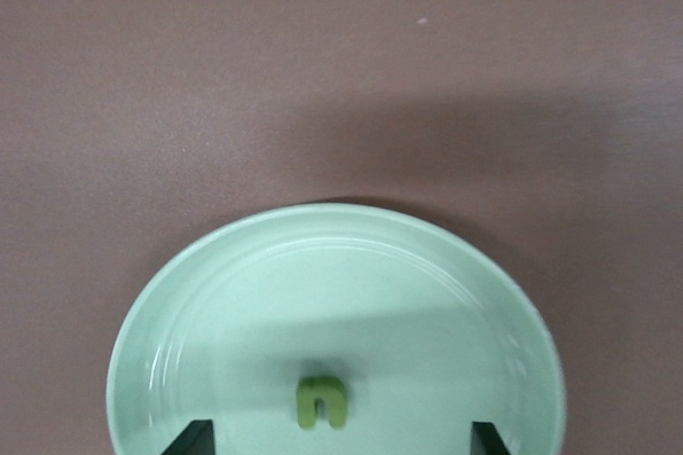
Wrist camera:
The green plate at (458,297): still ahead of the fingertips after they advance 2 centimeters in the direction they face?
yep
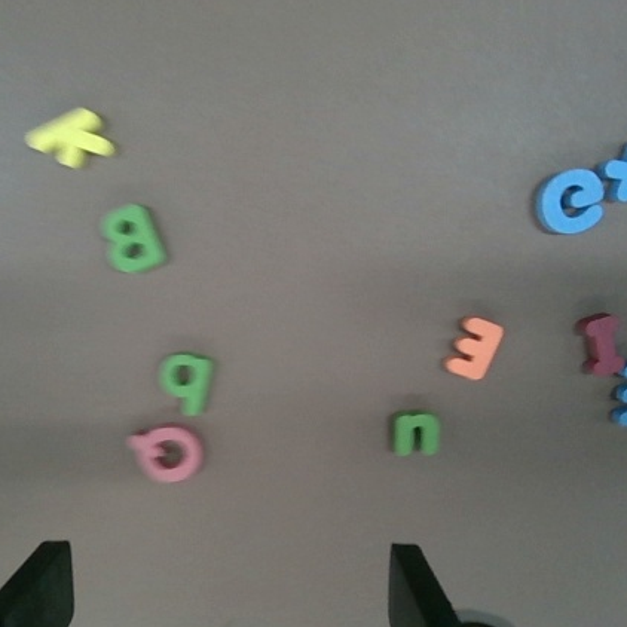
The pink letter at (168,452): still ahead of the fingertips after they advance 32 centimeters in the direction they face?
nope
